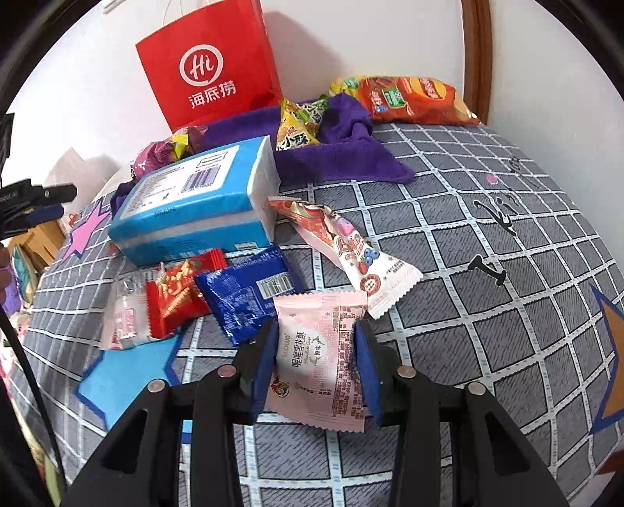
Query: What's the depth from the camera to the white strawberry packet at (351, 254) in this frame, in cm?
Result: 14.7 cm
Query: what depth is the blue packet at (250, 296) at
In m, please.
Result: 0.136 m
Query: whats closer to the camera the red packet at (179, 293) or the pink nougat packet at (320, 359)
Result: the pink nougat packet
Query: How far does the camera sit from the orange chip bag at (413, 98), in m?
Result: 0.278 m
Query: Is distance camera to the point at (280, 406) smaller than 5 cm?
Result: no
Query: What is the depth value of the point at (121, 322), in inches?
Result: 5.4 in
